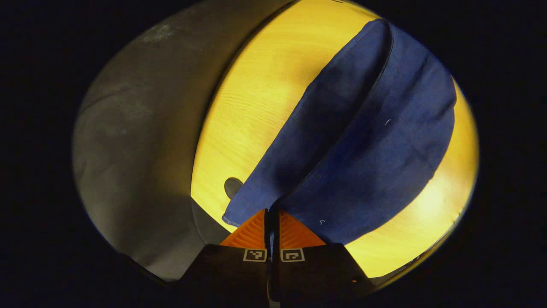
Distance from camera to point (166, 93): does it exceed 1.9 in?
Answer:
Yep.
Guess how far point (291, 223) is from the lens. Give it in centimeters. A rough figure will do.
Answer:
It's roughly 10 cm from the lens.
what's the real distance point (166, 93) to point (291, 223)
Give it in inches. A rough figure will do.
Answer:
My estimate is 8 in.
